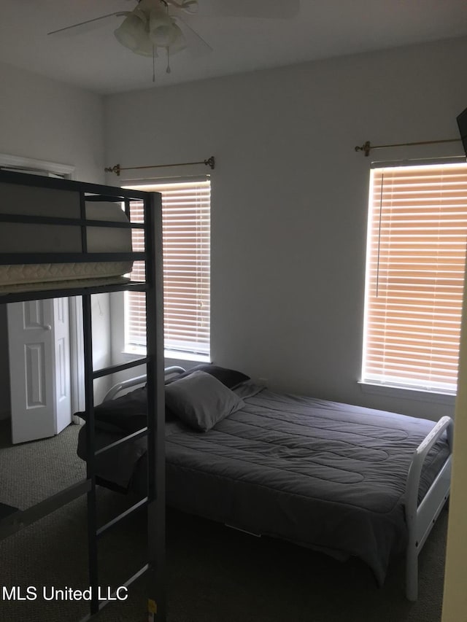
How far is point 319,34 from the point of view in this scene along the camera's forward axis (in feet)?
9.94

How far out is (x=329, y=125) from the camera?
3.49 m

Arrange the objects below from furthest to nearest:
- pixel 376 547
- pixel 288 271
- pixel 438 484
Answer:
pixel 288 271 > pixel 438 484 > pixel 376 547

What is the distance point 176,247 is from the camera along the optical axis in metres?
4.27

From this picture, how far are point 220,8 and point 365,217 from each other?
163cm

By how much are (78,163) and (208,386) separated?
2.33 m

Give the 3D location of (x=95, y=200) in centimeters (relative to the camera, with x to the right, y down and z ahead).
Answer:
(-56, -45, 202)

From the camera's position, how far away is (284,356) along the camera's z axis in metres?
3.83

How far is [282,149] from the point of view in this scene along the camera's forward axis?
368cm

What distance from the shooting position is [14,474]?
3.38 m

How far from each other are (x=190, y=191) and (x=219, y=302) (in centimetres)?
96

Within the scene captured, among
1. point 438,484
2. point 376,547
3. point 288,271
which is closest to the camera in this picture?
point 376,547

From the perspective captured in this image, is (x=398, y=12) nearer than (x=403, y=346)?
Yes

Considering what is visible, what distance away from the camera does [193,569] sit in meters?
2.42

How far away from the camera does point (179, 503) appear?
2.50 meters

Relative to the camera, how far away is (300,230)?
145 inches

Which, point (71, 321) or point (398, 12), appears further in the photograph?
point (71, 321)

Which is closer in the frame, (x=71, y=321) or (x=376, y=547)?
(x=376, y=547)

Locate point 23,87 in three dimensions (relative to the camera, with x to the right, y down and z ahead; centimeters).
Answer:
(-157, -168, 374)

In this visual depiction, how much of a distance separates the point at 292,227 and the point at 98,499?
2272 millimetres

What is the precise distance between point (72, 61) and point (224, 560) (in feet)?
11.1

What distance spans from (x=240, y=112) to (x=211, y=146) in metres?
0.34

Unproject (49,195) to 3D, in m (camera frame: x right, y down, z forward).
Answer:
(-0.54, -0.34, 1.47)
